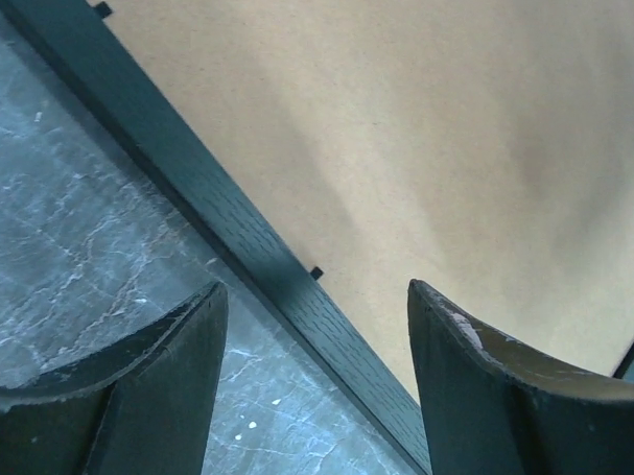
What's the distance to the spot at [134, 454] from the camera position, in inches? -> Approx. 2.9 inches.
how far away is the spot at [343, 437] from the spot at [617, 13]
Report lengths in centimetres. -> Approx. 28.0 centimetres.
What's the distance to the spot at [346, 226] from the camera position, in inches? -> Approx. 7.3 inches.
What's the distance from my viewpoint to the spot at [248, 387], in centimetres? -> Approx. 19.1 centimetres.
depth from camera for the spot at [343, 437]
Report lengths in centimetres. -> Approx. 21.4 centimetres.
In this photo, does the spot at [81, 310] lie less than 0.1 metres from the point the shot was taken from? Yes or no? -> No.
